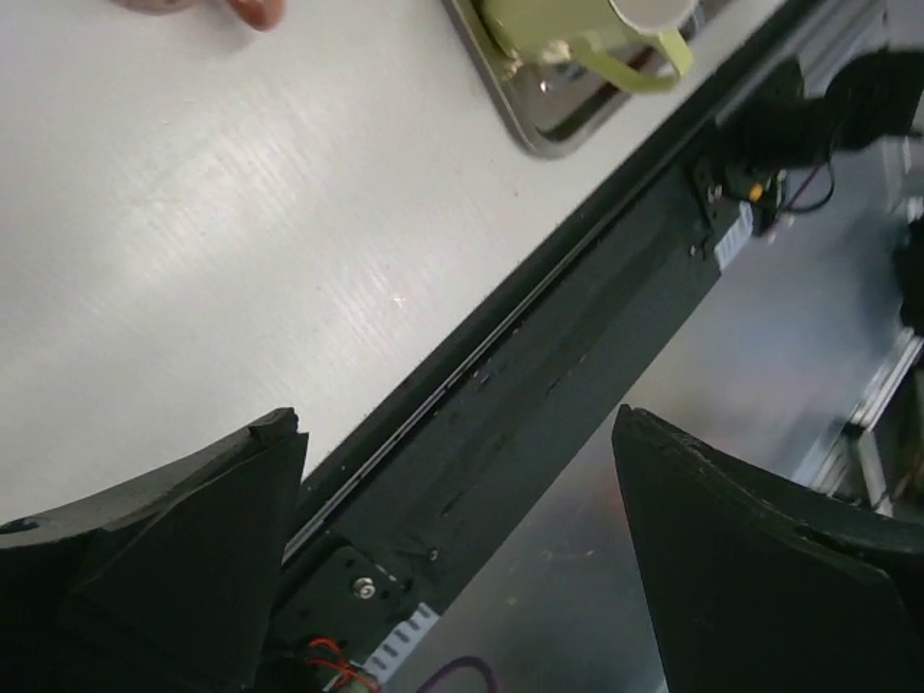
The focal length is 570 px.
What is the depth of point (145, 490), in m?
0.091
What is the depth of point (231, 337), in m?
0.303
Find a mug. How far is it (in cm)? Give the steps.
Pixel: (546, 32)
Edge pixels: (500, 46), (687, 46)
Span in the image = 687 - 500 = 187 px
Real span ~ 11.2 cm
Depth = focal length * real span / span in the image = 570 * 11.2 / 187 = 34.1 cm
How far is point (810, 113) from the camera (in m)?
0.458
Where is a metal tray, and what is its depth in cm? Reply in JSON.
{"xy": [553, 107], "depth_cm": 39.2}
